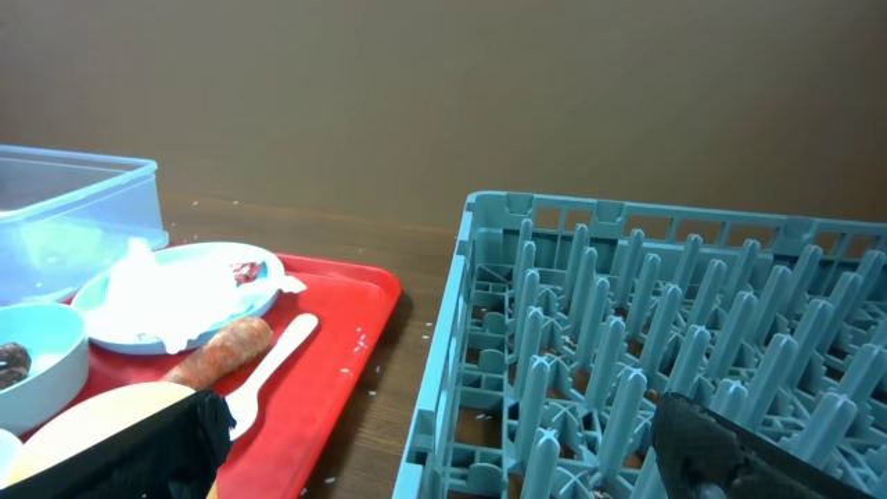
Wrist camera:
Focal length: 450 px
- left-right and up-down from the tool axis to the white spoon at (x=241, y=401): Left: 14 cm and down: 16 cm
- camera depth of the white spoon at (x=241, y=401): 32 cm
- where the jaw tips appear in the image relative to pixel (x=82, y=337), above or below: Below
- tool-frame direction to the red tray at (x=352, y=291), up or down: Down
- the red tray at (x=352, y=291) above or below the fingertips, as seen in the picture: Above
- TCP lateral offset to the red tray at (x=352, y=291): Left: 9 cm
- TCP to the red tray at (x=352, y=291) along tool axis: 34 cm
